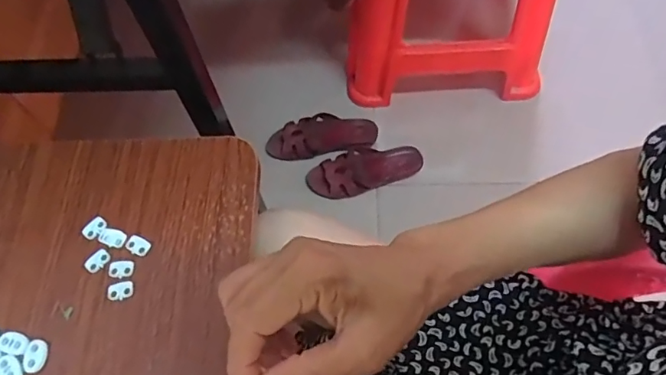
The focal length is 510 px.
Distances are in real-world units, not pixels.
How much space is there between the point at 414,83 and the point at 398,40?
129 millimetres

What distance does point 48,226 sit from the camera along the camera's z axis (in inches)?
16.50

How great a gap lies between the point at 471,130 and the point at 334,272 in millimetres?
982

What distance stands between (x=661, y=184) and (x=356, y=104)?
2.608ft

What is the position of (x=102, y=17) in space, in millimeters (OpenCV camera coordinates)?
(-221, -163, 493)

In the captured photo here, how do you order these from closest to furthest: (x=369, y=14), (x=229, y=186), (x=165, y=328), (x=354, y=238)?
1. (x=165, y=328)
2. (x=229, y=186)
3. (x=354, y=238)
4. (x=369, y=14)

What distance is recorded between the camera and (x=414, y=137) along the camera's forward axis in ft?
3.77

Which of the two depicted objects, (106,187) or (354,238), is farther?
(354,238)

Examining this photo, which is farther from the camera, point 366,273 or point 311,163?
point 311,163

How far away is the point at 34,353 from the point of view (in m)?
0.37

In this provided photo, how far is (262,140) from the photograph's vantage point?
1.04 m

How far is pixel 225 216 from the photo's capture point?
1.368 feet

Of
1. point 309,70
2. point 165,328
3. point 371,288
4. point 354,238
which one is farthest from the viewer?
point 309,70

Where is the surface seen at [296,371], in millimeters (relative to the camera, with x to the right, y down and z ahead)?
(-18, 91, 253)

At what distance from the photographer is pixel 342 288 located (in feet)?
0.84

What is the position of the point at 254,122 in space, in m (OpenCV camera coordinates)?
(-0.158, -0.131, 1.035)

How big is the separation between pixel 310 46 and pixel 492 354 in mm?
1078

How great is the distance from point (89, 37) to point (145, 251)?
0.24m

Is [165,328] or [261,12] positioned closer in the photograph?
[165,328]

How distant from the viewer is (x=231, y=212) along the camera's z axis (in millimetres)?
418

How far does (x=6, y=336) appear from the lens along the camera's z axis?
0.38 metres

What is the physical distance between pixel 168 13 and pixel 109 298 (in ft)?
0.80

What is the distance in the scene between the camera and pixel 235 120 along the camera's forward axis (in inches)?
40.57
